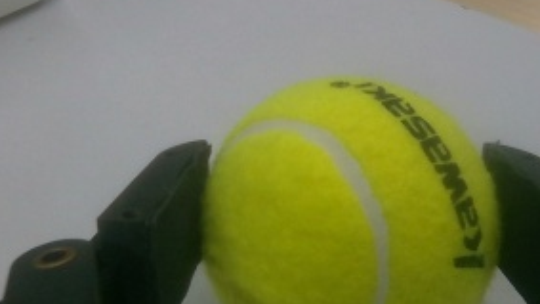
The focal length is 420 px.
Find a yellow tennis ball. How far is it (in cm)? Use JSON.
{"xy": [352, 218], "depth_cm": 6.8}
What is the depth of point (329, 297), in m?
0.071
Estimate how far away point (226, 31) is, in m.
0.214
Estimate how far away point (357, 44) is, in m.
0.204
